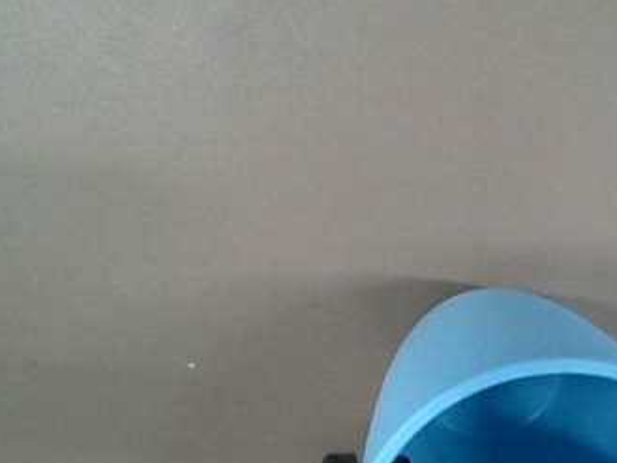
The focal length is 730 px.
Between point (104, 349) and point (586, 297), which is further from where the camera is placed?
point (104, 349)

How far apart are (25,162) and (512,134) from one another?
15.7cm

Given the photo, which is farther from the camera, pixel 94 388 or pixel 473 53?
pixel 94 388

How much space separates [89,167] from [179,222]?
0.033 m

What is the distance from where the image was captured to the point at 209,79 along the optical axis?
0.235 m

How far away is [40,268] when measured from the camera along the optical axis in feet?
0.834

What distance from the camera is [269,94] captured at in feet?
0.764

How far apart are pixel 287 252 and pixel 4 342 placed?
0.102 meters

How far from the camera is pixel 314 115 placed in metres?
0.231

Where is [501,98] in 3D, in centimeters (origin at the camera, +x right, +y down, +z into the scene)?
(6.0, -4.2, 22.1)

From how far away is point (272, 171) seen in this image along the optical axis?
23.6 centimetres

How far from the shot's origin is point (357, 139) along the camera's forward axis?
0.230 meters

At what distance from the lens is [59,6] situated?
24.0 centimetres

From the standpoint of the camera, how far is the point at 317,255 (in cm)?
23.8

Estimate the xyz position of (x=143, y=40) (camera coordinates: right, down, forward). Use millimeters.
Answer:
(-51, -60, 237)

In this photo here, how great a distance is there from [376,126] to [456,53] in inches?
1.33

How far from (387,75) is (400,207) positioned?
0.041 meters

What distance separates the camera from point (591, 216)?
221 mm

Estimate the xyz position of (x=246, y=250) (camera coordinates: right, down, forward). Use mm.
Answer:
(-19, 6, 242)

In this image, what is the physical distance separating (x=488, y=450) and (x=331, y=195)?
9.7 cm
